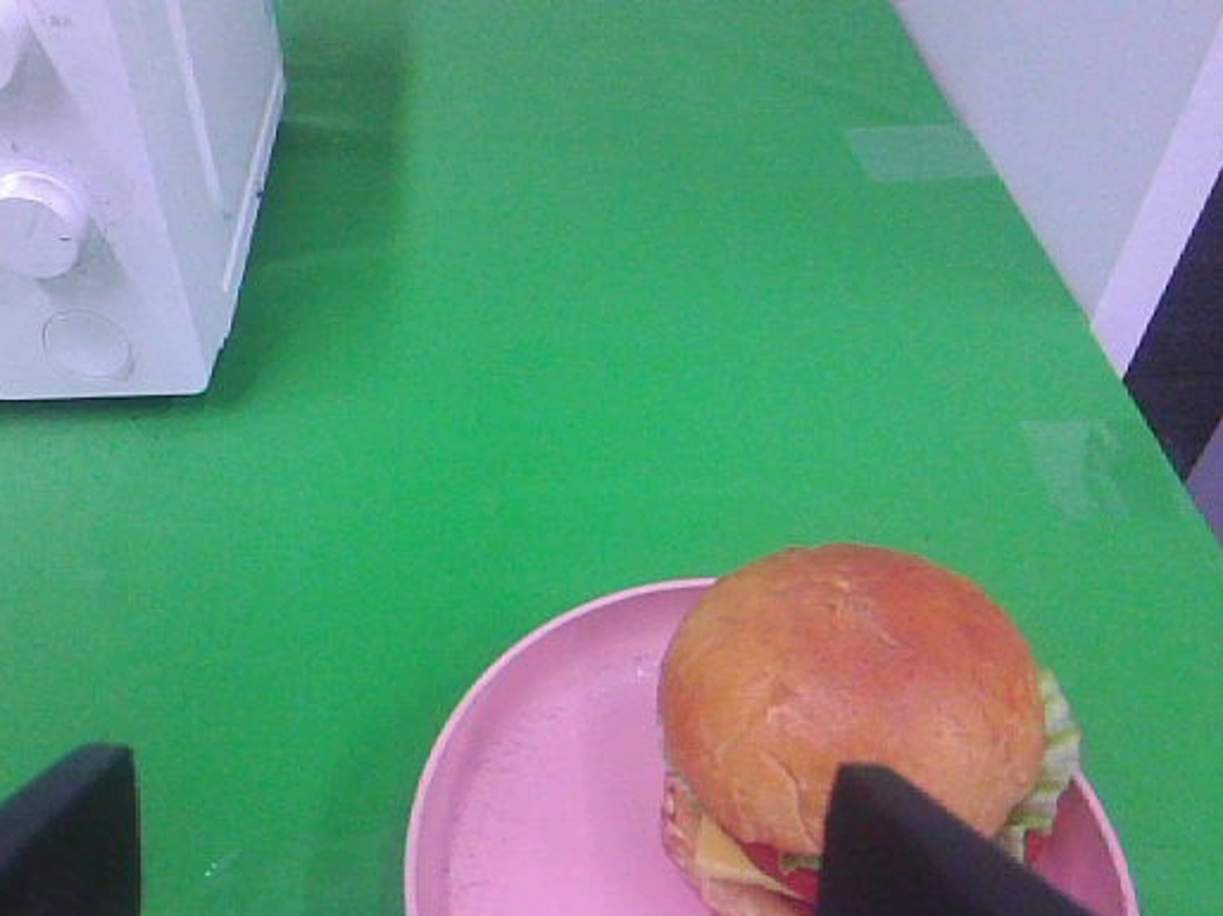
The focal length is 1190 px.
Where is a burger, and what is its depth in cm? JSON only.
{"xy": [848, 717], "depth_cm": 30.3}
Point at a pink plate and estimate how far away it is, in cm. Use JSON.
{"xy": [538, 905], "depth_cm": 36.6}
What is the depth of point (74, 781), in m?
0.103
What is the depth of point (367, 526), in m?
0.474
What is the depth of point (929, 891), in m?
0.099
